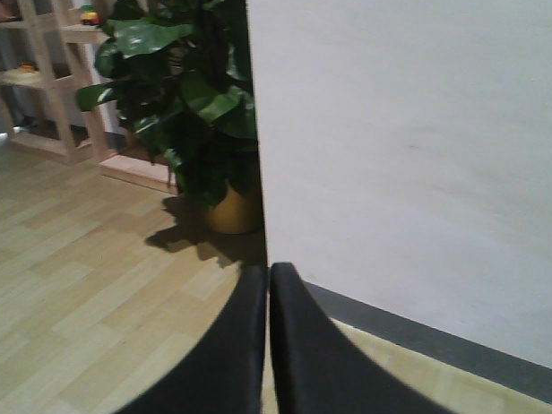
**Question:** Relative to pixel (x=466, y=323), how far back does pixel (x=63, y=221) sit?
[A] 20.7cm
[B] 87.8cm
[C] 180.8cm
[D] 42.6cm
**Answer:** B

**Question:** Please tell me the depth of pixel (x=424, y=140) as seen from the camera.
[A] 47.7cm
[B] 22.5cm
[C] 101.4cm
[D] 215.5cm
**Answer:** C

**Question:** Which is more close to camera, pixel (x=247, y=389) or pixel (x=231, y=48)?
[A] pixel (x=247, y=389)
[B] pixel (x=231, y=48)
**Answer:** A

